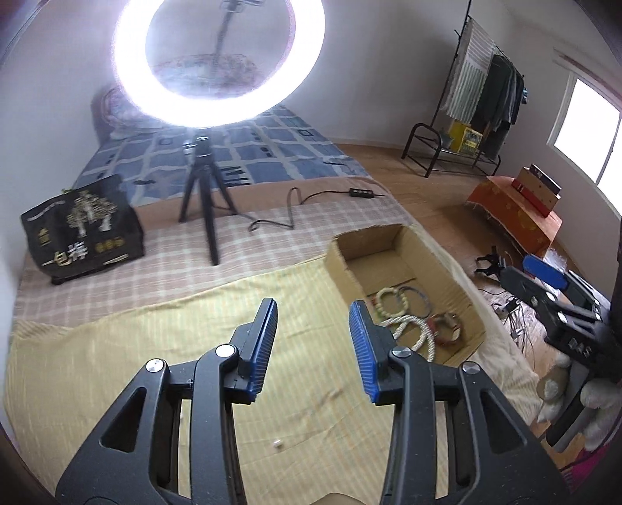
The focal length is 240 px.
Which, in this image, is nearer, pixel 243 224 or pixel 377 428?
pixel 377 428

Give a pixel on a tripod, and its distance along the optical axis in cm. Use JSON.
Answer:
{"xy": [202, 187], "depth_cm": 32.7}

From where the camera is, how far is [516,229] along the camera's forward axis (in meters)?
1.153

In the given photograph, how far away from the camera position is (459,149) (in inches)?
68.37

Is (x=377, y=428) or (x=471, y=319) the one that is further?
(x=471, y=319)

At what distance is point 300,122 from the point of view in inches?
42.30

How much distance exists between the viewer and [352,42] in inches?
46.78

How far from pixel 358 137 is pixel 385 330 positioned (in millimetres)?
1994

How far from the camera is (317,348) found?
29.6 centimetres

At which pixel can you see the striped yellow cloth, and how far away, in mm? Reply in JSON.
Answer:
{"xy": [156, 350], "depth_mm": 241}

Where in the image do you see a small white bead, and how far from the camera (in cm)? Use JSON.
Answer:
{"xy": [277, 444], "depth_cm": 19.7}

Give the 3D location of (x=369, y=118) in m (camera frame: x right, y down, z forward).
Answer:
(0.473, -1.034, 1.719)

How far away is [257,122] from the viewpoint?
976mm

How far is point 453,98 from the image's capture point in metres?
1.363

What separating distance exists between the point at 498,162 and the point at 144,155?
3.324 m

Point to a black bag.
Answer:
(84, 229)

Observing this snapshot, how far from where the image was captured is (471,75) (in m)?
1.239

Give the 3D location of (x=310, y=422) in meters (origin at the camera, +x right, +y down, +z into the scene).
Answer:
(-0.002, 0.206, 0.223)

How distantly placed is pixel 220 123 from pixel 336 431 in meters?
0.417

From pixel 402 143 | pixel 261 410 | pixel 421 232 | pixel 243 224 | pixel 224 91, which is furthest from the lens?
pixel 402 143

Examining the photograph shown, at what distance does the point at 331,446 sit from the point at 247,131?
987mm
